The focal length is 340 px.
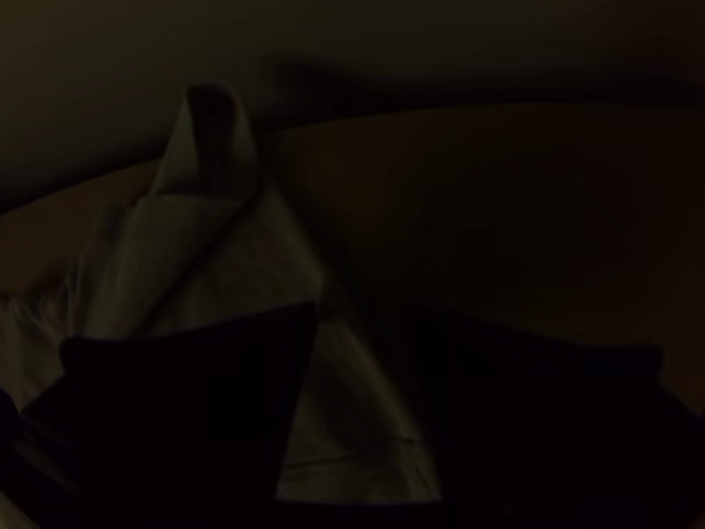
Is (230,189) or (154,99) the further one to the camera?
(154,99)

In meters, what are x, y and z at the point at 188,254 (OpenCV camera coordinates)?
(-0.056, -0.002, 0.106)

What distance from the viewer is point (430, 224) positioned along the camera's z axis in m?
0.118

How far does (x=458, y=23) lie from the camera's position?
0.124m

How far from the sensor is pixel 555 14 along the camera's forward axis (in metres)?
0.109

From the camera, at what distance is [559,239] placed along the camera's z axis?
0.358 ft

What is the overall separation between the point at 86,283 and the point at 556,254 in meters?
0.194

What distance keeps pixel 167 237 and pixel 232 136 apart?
4.4 cm

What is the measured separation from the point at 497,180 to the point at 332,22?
0.334 ft

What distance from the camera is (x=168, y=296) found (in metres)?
0.109

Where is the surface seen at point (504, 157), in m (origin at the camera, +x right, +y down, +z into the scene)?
(0.060, -0.041, 0.117)

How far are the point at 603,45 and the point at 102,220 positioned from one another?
10.84 inches

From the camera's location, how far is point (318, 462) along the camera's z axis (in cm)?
9.1

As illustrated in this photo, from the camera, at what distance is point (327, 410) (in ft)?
0.355

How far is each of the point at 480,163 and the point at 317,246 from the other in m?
0.070

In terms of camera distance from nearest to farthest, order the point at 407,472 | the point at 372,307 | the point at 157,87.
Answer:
1. the point at 407,472
2. the point at 372,307
3. the point at 157,87

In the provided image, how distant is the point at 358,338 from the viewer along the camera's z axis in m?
0.106

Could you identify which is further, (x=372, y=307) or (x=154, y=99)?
(x=154, y=99)

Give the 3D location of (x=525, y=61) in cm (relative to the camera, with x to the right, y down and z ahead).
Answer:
(9.3, -10.6, 13.8)

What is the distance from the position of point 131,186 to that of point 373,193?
0.414 feet

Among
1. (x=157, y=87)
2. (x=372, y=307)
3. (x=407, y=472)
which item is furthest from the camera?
(x=157, y=87)

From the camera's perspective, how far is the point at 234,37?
124 mm

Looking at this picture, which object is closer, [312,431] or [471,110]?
[312,431]
